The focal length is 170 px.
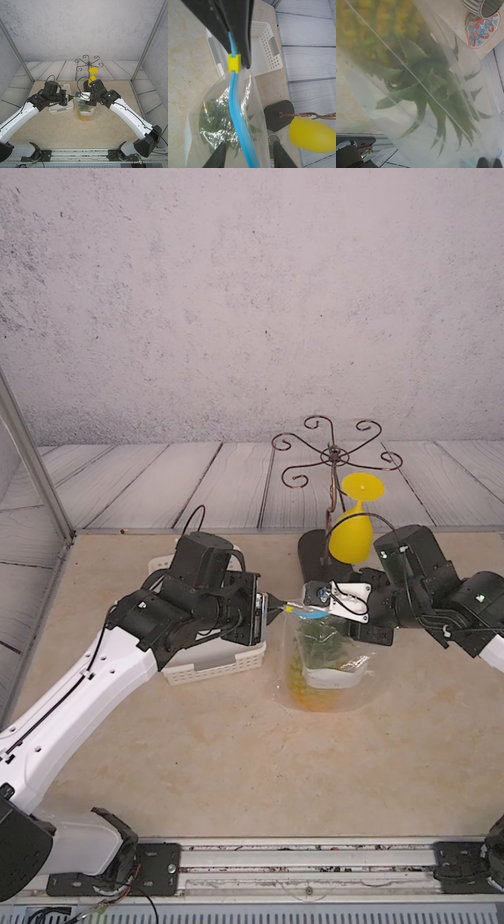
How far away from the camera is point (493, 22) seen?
0.432m

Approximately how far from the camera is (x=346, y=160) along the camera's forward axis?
1.710 ft

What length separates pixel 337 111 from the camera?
0.464 metres

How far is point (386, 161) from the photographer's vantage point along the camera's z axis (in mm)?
839

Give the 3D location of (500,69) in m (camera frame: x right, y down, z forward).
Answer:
(0.358, -0.055, 0.707)

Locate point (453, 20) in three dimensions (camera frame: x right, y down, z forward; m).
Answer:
(0.083, -0.153, 0.428)

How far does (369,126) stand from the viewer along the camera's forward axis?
1.918ft

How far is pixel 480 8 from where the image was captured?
1.051 ft

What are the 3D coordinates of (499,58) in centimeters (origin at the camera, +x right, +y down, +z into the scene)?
(35.6, -10.4, 71.1)

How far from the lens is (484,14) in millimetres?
350

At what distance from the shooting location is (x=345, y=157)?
1.716ft

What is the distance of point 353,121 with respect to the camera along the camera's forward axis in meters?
0.523
